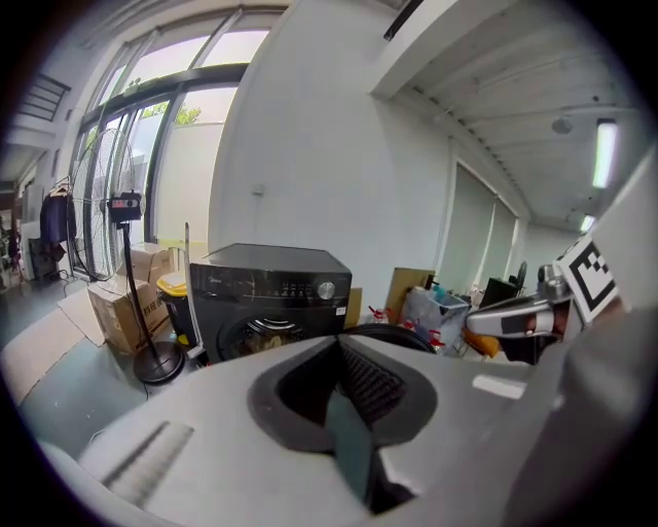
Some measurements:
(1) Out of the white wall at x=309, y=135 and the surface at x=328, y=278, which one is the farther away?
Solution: the white wall at x=309, y=135
